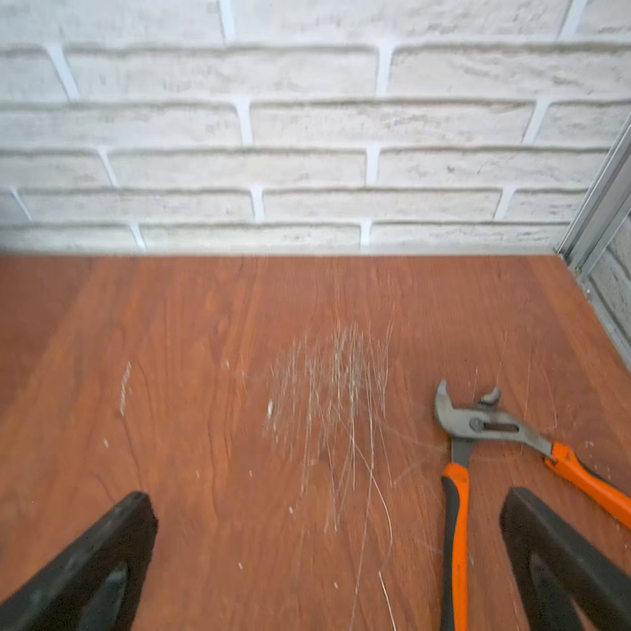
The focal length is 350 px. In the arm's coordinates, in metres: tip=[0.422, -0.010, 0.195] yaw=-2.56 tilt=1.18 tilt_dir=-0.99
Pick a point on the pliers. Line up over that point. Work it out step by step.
Pliers: pixel (477, 423)
Where the gripper would land: (334, 592)
Offset right in the image ≈ 0.115 m
Offset up in the image ≈ 0.102 m
Image right, in the arm's axes = (cos(yaw), sin(yaw)) = (cos(-2.56), sin(-2.56)) = (-0.836, -0.549)
Image up, in the arm's axes = (-sin(yaw), cos(yaw)) = (0.549, -0.836)
Move = offset right * image right + offset up * image up = 0.115 * (-0.836, -0.549) + 0.102 * (0.549, -0.836) = (-0.040, -0.148) m
Target = tip + move = (0.422, -0.010) + (-0.040, -0.148) = (0.382, -0.158) m
Distance to move = sqrt((-0.040)^2 + (-0.148)^2) = 0.153 m
Already lined up (within 0.02 m)? 0.153 >= 0.02, so no
